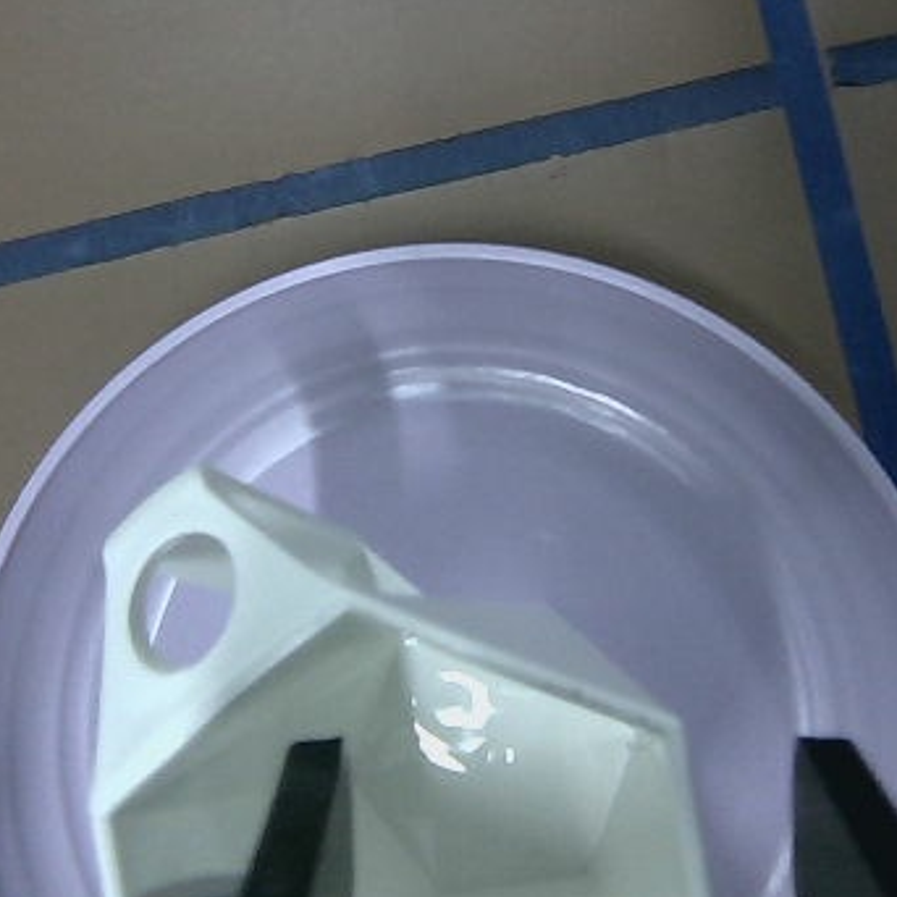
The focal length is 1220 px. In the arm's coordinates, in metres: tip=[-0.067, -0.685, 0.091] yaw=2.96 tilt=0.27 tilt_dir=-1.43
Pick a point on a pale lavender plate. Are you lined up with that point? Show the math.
Pale lavender plate: at (538, 426)
Where the gripper would land: (586, 769)
Offset right in the image ≈ -0.009 m
Offset up in the image ≈ 0.055 m
Image right, in the arm's axes = (cos(yaw), sin(yaw)) = (cos(2.96), sin(2.96)) = (-0.984, 0.181)
Image up, in the arm's axes = (-sin(yaw), cos(yaw)) = (-0.181, -0.984)
Move = offset right × image right + offset up × image up = -0.009 × (-0.984, 0.181) + 0.055 × (-0.181, -0.984) = (-0.001, -0.056) m
Target = tip + move = (-0.067, -0.685) + (-0.001, -0.056) = (-0.068, -0.741) m
Distance to move = √((-0.001)² + (-0.056)²) = 0.056 m
Lined up (within 0.02 m)? 0.056 ≥ 0.02, so no
